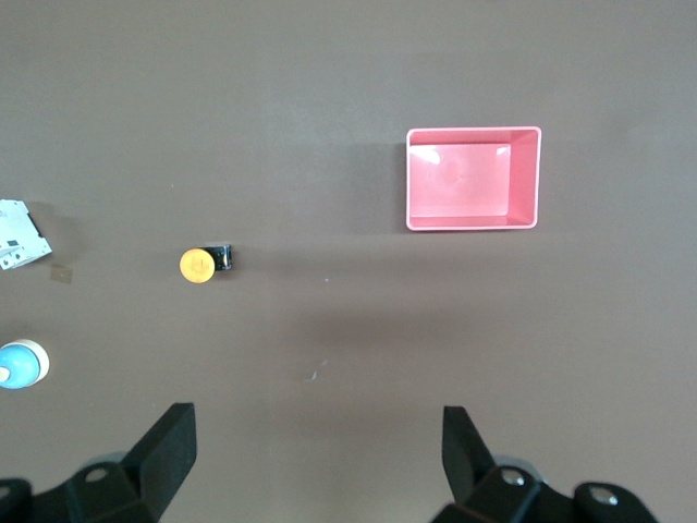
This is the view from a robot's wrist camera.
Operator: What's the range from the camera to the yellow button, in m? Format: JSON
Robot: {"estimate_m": 0.471}
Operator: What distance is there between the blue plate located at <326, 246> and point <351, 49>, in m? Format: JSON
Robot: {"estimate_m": null}
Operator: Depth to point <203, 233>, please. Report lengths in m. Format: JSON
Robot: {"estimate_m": 0.544}
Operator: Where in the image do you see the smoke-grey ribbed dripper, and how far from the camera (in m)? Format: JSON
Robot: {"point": null, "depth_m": null}
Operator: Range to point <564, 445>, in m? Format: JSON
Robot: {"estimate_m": 0.585}
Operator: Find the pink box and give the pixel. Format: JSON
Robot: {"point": [474, 179]}
